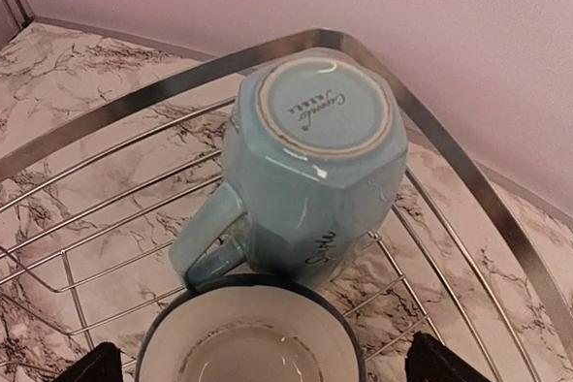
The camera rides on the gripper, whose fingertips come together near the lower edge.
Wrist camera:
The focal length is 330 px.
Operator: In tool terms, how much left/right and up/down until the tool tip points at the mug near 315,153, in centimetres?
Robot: 1.7 right and 5.4 up
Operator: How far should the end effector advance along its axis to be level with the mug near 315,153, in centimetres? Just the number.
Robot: 3.6
